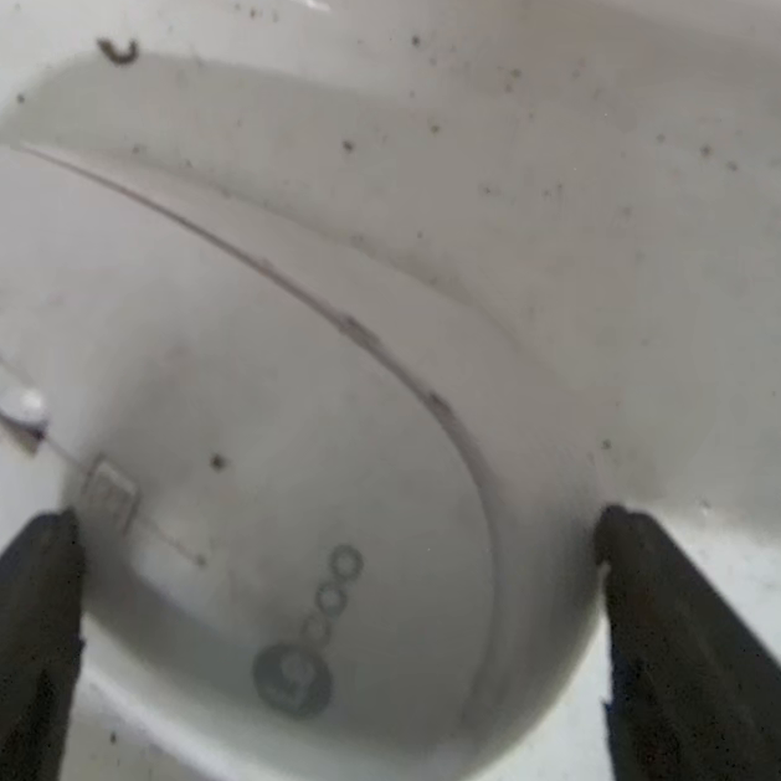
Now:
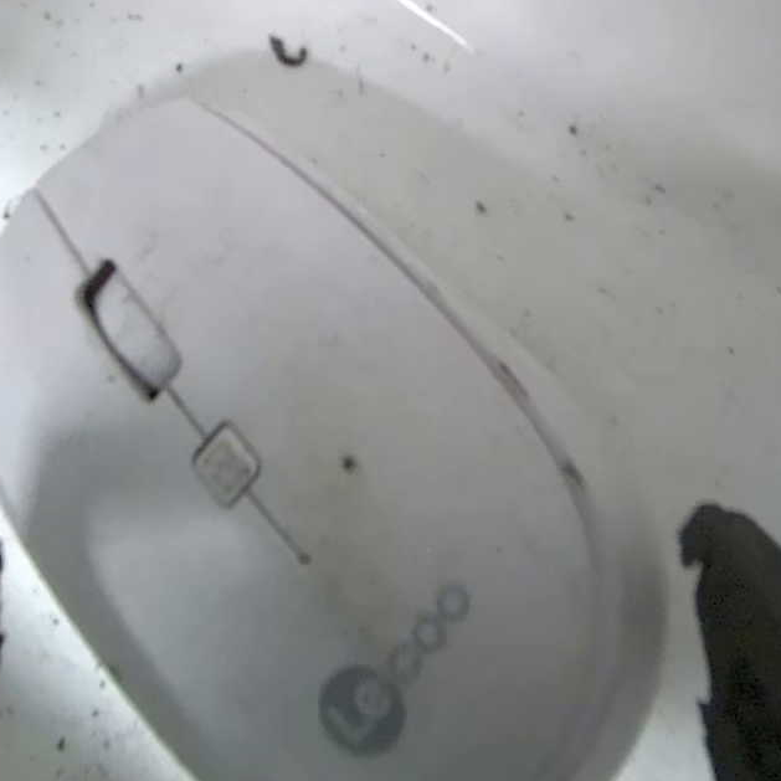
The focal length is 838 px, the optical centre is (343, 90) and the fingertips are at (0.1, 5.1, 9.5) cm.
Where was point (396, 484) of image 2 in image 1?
[266, 468]
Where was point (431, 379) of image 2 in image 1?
[279, 356]
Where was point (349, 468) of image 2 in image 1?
[218, 466]
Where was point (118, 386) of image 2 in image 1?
[5, 446]
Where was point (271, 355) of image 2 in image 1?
[126, 380]
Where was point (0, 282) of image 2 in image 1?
out of view
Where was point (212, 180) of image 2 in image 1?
[36, 225]
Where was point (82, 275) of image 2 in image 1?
out of view
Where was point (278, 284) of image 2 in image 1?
[118, 309]
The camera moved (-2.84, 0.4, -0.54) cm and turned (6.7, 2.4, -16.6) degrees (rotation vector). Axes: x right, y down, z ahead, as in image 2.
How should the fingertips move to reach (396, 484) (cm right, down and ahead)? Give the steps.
Match in image 1: (266, 468)
Lens distortion: small
With the camera's turn undone = (266, 468) rotated by (-6.7, -2.4, 16.6) degrees = (98, 548)
Parallax in x = 98 - 396 = -298 px
Pixels from centre = 98 - 343 = -245 px
Depth = (focal length * move right - pixels from centre * move ahead) / parallax = (838 * (-2.84) - (-245) * (-0.54)) / (-298) = (-2379.92 - 132.3) / (-298) = -2512.22 / (-298) = 8.4 cm
Right of the camera ≈ 0.5 cm
Down from the camera ≈ 3.7 cm
From the fingertips = (right, down, depth) - fingertips = (0.5, 3.7, 8.4) - (0.1, 5.1, 9.5) = (0.4, -1.4, -1.1) cm
Between the fingers? maybe
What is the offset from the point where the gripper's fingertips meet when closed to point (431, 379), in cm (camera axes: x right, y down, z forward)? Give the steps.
Match in image 1: (279, 356)
Lens distortion: small
With the camera's turn undone = (279, 356) rotated by (-6.7, -2.4, 16.6) degrees = (149, 432)
Parallax in x = 149 - 431 = -282 px
Pixels from centre = 149 - 343 = -194 px
Depth = (focal length * move right - pixels from centre * move ahead) / parallax = (838 * (-2.84) - (-194) * (-0.54)) / (-282) = (-2379.92 - 104.76) / (-282) = -2484.68 / (-282) = 8.8 cm
Right of the camera ≈ 0.9 cm
Down from the camera ≈ 2.8 cm
From the fingertips = (right, down, depth) - fingertips = (0.9, 2.8, 8.8) - (0.1, 5.1, 9.5) = (0.8, -2.3, -0.7) cm
Between the fingers? no
